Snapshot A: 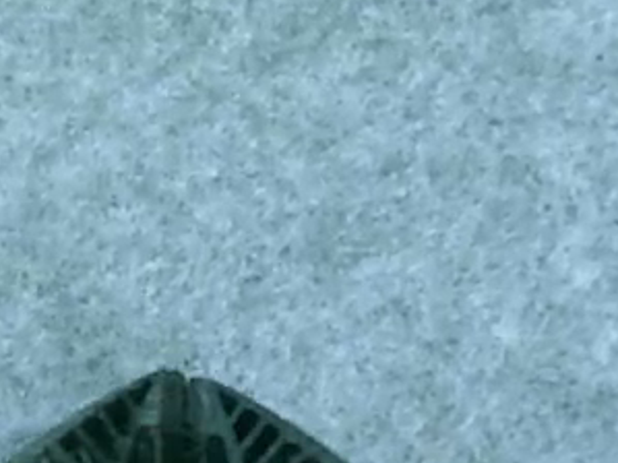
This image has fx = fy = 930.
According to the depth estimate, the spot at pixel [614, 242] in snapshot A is 15 centimetres from the camera.
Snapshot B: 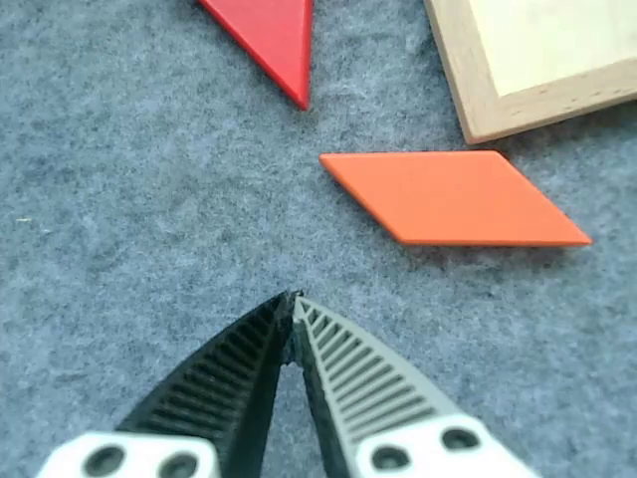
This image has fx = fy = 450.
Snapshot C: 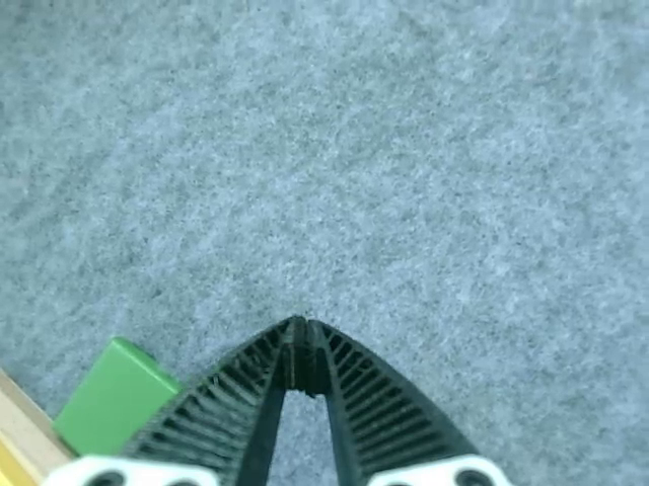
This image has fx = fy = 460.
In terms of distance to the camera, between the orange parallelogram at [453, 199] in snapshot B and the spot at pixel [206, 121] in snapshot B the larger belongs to the spot at pixel [206, 121] in snapshot B.
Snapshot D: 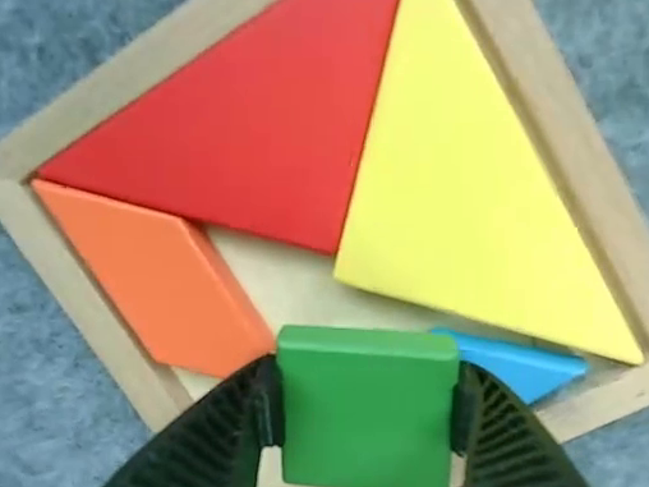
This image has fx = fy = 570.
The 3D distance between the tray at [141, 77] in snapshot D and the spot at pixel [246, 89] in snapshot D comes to 2 centimetres.
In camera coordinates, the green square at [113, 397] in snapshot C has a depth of 15 centimetres.
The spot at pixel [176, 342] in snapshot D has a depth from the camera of 13 centimetres.
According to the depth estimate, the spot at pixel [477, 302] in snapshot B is 13 centimetres from the camera.
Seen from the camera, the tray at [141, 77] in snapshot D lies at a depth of 12 centimetres.
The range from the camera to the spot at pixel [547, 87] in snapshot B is 12 centimetres.
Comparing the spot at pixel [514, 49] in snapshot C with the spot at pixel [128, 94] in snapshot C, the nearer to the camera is the spot at pixel [514, 49] in snapshot C.
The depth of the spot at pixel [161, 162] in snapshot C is 18 centimetres.
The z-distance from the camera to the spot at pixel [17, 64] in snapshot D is 14 centimetres.
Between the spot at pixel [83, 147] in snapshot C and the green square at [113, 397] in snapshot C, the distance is 10 centimetres.
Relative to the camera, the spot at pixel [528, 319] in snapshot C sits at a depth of 14 centimetres.
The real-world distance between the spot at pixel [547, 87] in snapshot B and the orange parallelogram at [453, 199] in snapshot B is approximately 4 centimetres.
